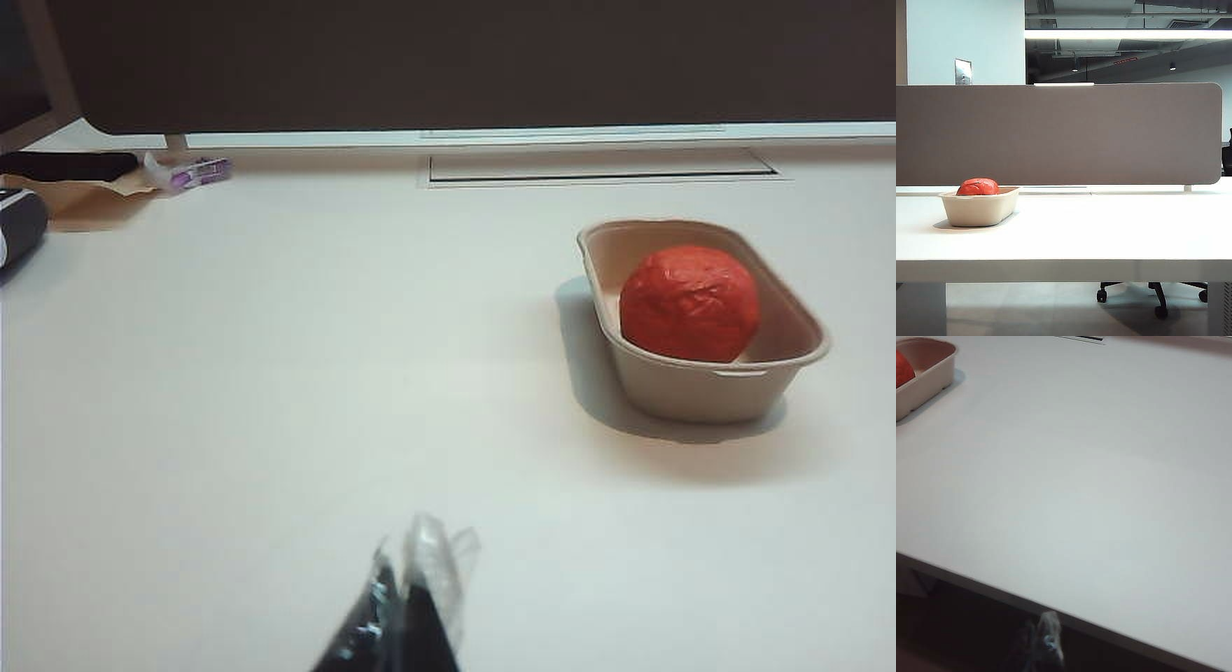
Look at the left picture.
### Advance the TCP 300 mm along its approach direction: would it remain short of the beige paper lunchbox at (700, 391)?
No.

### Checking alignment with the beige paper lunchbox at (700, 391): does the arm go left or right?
Right.

